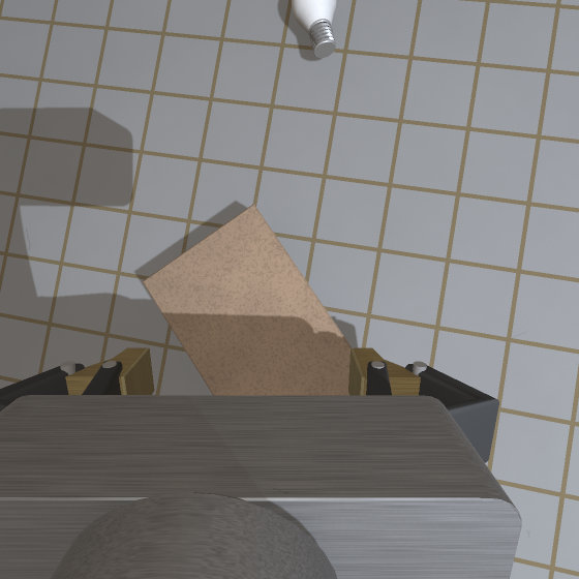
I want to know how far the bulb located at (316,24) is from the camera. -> about 7.0 in
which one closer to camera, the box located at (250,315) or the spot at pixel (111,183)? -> the box located at (250,315)
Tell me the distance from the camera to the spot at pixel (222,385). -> about 6.5 in
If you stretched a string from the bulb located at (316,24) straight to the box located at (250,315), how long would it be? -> about 5.8 in
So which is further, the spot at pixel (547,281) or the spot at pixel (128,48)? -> the spot at pixel (128,48)
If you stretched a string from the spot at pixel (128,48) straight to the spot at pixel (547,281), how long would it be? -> about 10.3 in
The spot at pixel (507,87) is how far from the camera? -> about 7.3 in
